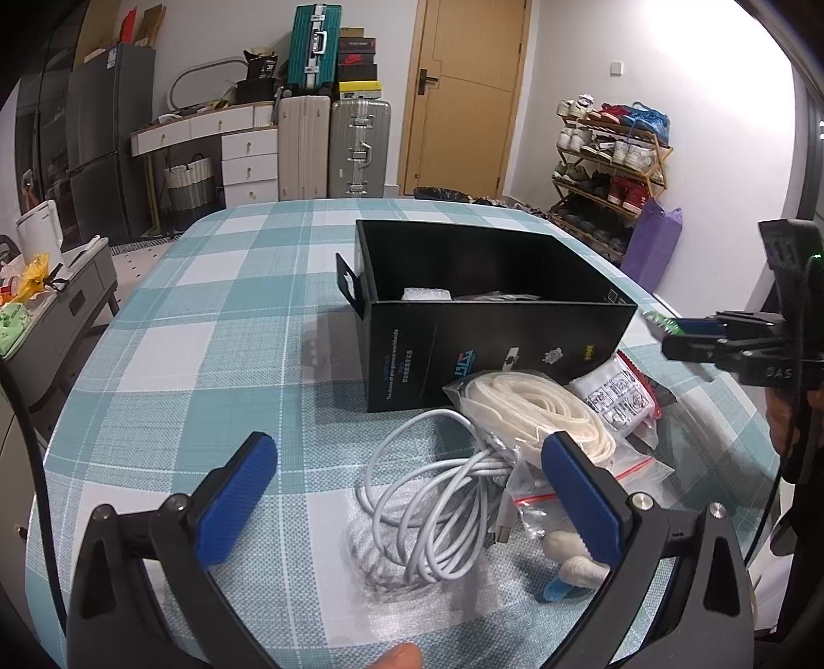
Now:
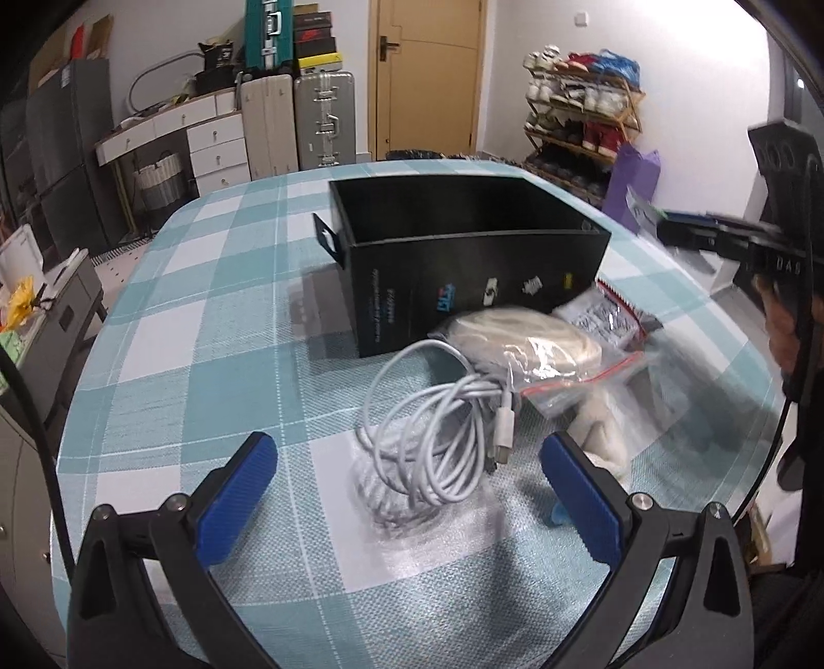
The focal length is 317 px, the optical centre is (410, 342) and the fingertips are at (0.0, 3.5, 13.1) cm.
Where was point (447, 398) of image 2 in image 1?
[457, 476]
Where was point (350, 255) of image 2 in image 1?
[371, 310]
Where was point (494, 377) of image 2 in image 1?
[503, 455]
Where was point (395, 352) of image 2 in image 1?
[405, 413]
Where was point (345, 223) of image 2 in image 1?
[369, 271]
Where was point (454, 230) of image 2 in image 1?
[479, 289]
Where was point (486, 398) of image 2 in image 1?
[494, 476]
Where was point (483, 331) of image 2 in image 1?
[499, 406]
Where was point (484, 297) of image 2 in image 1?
[503, 364]
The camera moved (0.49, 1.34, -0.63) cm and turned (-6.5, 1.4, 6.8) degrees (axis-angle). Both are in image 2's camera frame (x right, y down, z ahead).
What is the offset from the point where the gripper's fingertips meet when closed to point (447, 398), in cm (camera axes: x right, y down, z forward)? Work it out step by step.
In image 1: (457, 476)
Lens distortion: too large to triangulate
Depth by eye: about 11.7 cm
Right of the camera = (x - centre x) * depth / focal length = (447 - 410) * 11.7 / 317 = 1.4 cm
Down from the camera = (y - centre y) * depth / focal length = (398 - 342) * 11.7 / 317 = 2.1 cm
From the fingertips = (right, down, depth) - fingertips = (1.4, 2.1, 11.7) - (0.0, 3.5, 13.1) = (1.4, -1.4, -1.4) cm
If I closed now, would that point be between the fingertips? maybe
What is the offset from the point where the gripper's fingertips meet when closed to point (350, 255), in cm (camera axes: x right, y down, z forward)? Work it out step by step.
In image 1: (371, 310)
Lens distortion: too large to triangulate
Depth by eye: about 13.7 cm
Right of the camera: about -2.7 cm
Down from the camera: about -3.9 cm
From the fingertips = (right, down, depth) - fingertips = (-2.7, -3.9, 13.7) - (0.0, 3.5, 13.1) = (-2.7, -7.4, 0.6) cm
If I closed now, would that point be between the fingertips? no
